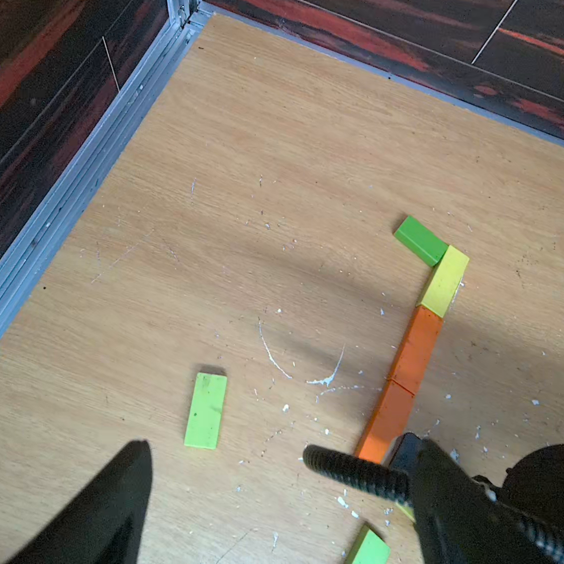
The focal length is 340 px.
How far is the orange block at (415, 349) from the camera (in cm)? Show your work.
True size: about 8.8 cm
Edges: (402, 386), (430, 310)
Size in the image = sqrt((430 - 402)^2 + (386 - 310)^2) = 81 px
Depth = focal length * true size / size in the image = 340 * 8.8 / 81 = 36.9 cm
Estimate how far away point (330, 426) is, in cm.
34.0
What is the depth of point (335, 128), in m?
0.48
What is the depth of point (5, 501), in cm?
28.7
